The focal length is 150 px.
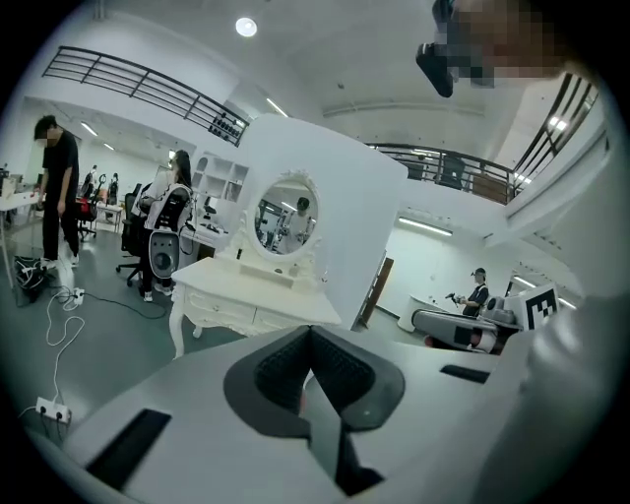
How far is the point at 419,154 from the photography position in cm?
241.3

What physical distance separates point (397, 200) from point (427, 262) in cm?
282.2

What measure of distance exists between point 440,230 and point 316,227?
120.80 inches

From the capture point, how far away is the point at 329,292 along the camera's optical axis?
4.054 ft

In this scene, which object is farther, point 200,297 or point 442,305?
point 442,305

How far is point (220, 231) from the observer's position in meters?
2.08

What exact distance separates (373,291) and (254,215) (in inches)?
91.44

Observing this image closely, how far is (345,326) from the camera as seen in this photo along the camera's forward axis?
4.068 ft

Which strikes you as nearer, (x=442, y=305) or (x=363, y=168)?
(x=363, y=168)

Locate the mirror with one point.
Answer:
(286, 213)

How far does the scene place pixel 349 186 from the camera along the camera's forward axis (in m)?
1.30

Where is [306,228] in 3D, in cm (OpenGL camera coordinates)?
(-5.7, 16.6, -113.4)

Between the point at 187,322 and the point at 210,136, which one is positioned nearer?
the point at 187,322

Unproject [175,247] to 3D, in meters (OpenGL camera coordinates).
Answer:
(-1.306, 0.026, -1.104)

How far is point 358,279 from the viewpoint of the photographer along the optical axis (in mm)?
1213

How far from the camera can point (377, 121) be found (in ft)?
13.38

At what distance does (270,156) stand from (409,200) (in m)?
2.58

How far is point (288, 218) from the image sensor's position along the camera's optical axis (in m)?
1.12
